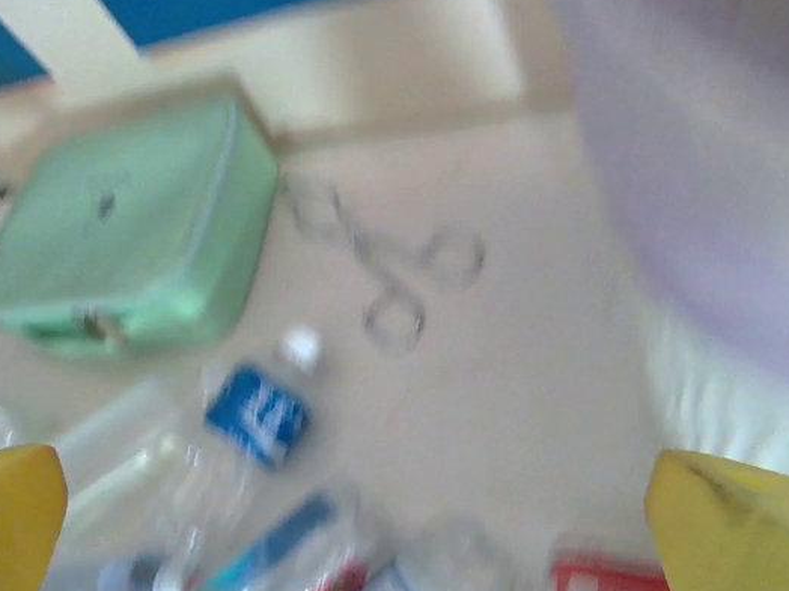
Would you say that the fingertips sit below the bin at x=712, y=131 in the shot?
yes

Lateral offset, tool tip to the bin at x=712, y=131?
5.6 centimetres to the right

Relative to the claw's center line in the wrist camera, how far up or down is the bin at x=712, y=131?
5.0 centimetres up

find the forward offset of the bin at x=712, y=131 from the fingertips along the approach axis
2.3 centimetres

